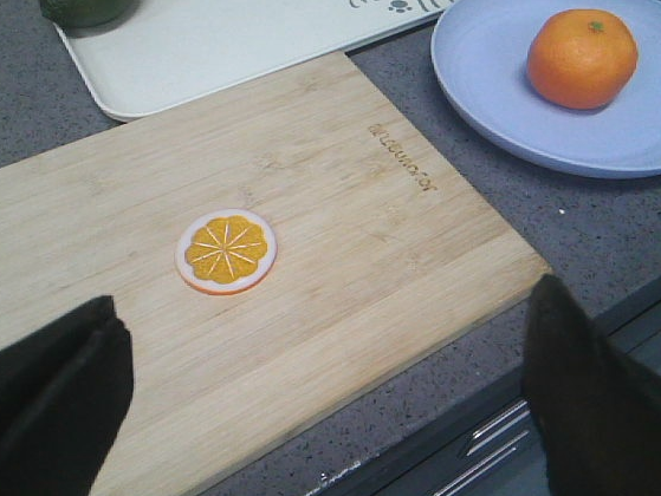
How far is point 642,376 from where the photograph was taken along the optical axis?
0.254ft

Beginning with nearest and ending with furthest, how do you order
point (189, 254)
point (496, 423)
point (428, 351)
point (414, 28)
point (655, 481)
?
point (655, 481), point (428, 351), point (189, 254), point (496, 423), point (414, 28)

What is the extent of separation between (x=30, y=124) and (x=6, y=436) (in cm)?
40.1

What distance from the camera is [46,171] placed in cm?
36.9

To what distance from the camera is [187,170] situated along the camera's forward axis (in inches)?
14.68

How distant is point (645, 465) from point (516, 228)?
1.003 feet

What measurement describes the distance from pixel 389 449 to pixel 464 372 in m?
0.057

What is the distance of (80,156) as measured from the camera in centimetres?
37.7

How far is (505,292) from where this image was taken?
1.062 feet

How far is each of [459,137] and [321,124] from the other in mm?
101

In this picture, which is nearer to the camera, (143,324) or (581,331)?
(581,331)

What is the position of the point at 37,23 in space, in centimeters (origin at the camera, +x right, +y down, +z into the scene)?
(-24.5, -18.8, 48.4)

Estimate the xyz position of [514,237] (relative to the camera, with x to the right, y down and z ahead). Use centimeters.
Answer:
(11.0, -0.6, 34.3)

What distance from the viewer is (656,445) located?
0.232ft

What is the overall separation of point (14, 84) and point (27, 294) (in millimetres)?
205

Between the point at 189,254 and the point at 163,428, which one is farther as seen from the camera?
the point at 189,254

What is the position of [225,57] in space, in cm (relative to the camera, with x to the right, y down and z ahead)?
(-8.4, -15.2, 45.8)

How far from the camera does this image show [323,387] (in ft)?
0.963

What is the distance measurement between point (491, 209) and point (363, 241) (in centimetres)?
8.3

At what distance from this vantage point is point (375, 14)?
494mm

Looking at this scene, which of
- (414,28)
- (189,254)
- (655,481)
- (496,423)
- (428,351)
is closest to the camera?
(655,481)

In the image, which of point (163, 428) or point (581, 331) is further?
point (163, 428)

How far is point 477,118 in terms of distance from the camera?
0.381m
